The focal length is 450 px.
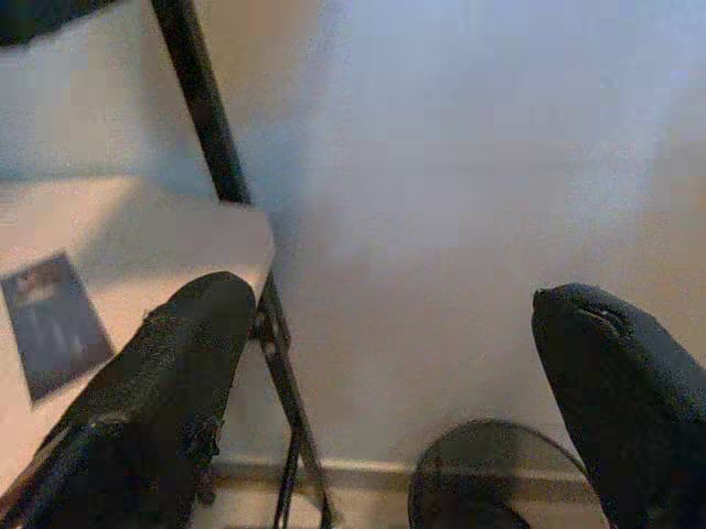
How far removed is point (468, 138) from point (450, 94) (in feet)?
0.139

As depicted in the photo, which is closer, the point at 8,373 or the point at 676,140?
the point at 8,373

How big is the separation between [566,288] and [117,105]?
392 mm

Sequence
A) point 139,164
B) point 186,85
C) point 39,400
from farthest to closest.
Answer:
point 139,164 → point 186,85 → point 39,400

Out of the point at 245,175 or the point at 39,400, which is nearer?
the point at 39,400

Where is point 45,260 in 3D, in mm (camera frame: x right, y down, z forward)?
(-234, -1, 334)

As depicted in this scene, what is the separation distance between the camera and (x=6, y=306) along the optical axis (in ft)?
0.984

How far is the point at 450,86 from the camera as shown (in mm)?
351

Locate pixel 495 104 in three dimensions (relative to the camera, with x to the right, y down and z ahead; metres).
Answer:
(0.108, -0.125, 0.358)

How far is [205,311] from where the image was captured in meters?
0.080

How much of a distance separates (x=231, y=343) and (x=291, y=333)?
0.499m

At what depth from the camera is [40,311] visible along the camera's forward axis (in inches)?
11.57

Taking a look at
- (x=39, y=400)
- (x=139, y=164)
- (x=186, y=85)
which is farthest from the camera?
(x=139, y=164)

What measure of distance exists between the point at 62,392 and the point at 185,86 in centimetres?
22.0

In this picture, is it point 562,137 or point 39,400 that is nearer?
point 39,400

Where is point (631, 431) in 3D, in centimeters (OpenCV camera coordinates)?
(4.1, 2.5, 6.8)

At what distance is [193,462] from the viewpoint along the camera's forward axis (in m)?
0.071

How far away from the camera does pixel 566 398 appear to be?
0.087 metres

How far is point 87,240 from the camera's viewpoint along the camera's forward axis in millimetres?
348

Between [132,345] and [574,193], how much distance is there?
420mm

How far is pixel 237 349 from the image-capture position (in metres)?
0.094

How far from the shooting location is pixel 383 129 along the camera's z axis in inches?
14.88

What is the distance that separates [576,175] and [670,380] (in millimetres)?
380
